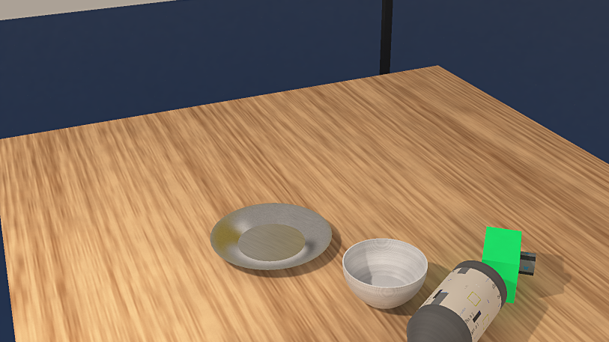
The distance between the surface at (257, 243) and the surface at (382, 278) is 155 millimeters.
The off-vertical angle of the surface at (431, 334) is 58°.
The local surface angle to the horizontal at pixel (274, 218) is 28°.
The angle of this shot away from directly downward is 62°.
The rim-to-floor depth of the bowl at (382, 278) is 37 millimeters.
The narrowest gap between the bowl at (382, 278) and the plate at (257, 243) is 45 millimeters.
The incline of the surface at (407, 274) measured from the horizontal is 55°.
